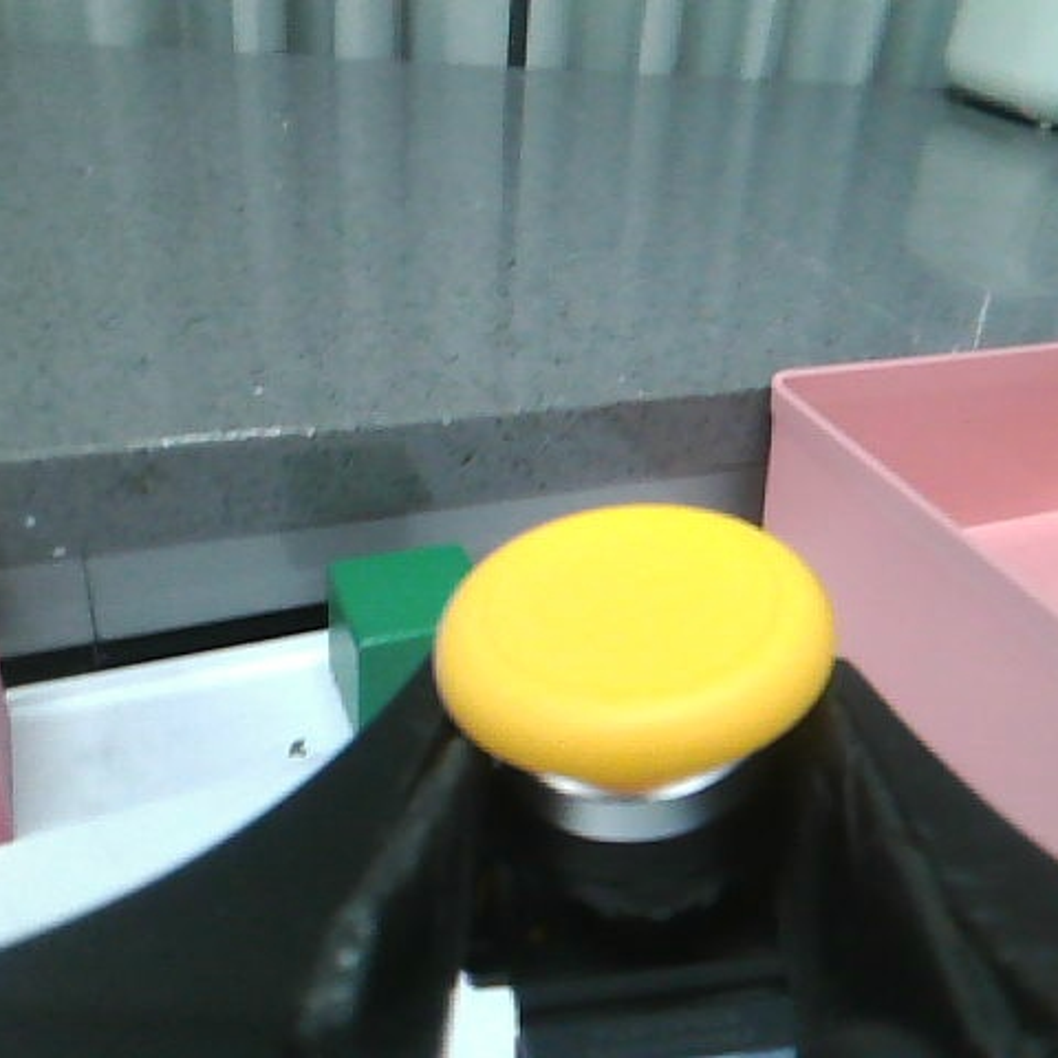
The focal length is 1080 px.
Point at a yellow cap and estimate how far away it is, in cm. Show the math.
Location: (631, 649)
Edges: (448, 706), (818, 583)
Size in the image = √((818 − 448)² + (706 − 583)²) = 390 px
Real size ≈ 3.9 cm
Distance = focal length × real size ÷ size in the image = 1080 × 3.9 ÷ 390 = 10.8 cm
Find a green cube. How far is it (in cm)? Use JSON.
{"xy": [391, 596], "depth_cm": 36.9}
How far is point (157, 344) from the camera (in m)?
0.407
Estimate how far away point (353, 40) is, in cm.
90.2
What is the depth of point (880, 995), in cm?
8.3
